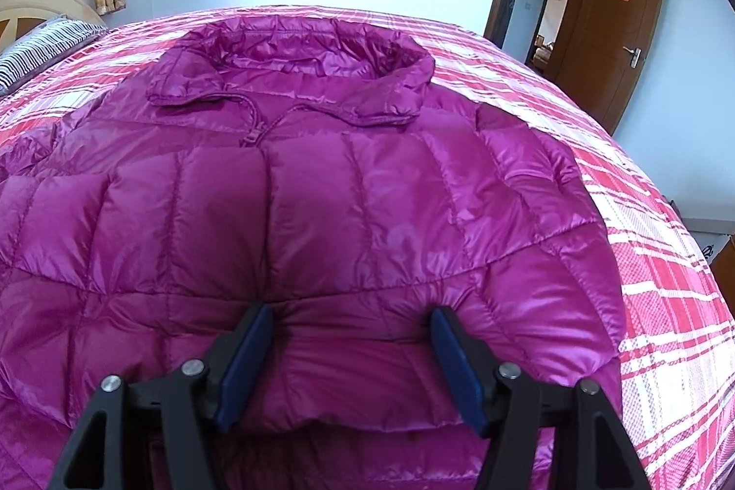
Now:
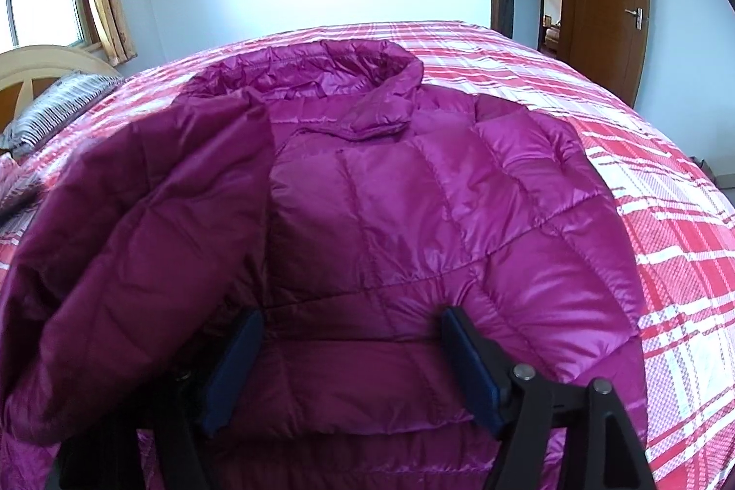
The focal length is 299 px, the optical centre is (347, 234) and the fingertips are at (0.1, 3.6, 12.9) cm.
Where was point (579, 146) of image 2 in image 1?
[577, 172]
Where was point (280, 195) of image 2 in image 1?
[281, 174]
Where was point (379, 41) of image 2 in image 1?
[392, 30]
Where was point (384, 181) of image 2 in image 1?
[392, 173]
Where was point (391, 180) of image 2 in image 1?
[400, 173]
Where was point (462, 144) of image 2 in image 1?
[470, 149]
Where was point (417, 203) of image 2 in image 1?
[426, 202]
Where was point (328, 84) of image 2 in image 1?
[329, 64]
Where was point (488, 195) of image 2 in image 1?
[493, 204]
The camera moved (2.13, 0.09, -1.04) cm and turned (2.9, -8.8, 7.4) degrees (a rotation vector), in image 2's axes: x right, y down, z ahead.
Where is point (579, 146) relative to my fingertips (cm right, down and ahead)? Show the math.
Match in image 1: (577, 172)
Lens distortion: significant, but it mostly cancels in the depth
Corrected for the turn = (577, 172) rotated by (-2.9, 8.8, -7.4) degrees = (646, 144)
Disparity in x = 646 - 579 = 67 px
Pixels from centre = 646 - 347 = 299 px
Depth = (focal length * move right - pixels from centre * move ahead) / disparity = (299 * 2.13 - 299 * (-1.04)) / 67 = (636.87 - (-310.96)) / 67 = 947.83 / 67 = 14.1 cm
Right of the camera: about 14.7 cm
Down from the camera: about -5.6 cm
Offset = (right, down, depth) - fingertips = (14.7, -5.6, 14.1) - (0.1, 3.6, 12.9) = (14.6, -9.2, 1.2) cm
Is that point where the fingertips would close? no
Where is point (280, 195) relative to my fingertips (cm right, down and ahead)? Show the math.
Match in image 1: (281, 174)
Lens distortion: small
Corrected for the turn = (281, 174) rotated by (-2.9, 8.8, -7.4) degrees = (322, 197)
Disparity in x = 322 - 280 = 42 px
Pixels from centre = 322 - 347 = -25 px
Depth = (focal length * move right - pixels from centre * move ahead) / disparity = (299 * 2.13 - (-25) * (-1.04)) / 42 = (636.87 - 26) / 42 = 610.87 / 42 = 14.5 cm
Right of the camera = (x - centre x) * depth / focal length = (280 - 347) * 14.5 / 299 = -3.2 cm
Down from the camera = (y - centre y) * depth / focal length = (195 - 234) * 14.5 / 299 = -1.9 cm
Offset = (right, down, depth) - fingertips = (-3.2, -1.9, 14.5) - (0.1, 3.6, 12.9) = (-3.3, -5.5, 1.6) cm
Is that point where the fingertips would close? no
